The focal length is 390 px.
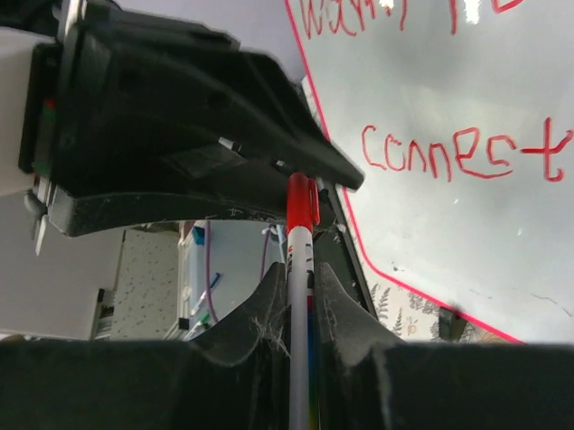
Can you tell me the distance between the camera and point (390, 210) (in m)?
0.345

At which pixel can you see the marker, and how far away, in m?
(299, 247), 0.152 m

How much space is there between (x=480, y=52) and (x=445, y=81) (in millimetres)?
30

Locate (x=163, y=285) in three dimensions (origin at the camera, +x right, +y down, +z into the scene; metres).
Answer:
(-0.786, 0.447, 2.515)

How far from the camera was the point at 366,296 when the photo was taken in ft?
1.509

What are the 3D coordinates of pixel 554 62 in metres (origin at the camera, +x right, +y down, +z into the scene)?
(0.122, -0.069, 0.172)

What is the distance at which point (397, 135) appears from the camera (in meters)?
0.290

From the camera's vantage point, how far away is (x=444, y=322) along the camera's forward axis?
32.3 centimetres

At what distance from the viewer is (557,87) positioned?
175 millimetres

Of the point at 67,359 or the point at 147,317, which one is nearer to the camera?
the point at 67,359

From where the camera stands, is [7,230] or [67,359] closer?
[67,359]

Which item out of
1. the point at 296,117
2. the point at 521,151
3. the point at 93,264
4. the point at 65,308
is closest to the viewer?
the point at 296,117

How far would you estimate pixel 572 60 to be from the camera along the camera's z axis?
6.50 inches

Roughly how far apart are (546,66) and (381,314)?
31.4 centimetres

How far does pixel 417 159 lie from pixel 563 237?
0.109 meters

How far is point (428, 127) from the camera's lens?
0.260m

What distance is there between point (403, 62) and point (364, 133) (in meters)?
0.080

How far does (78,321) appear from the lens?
216.6 cm
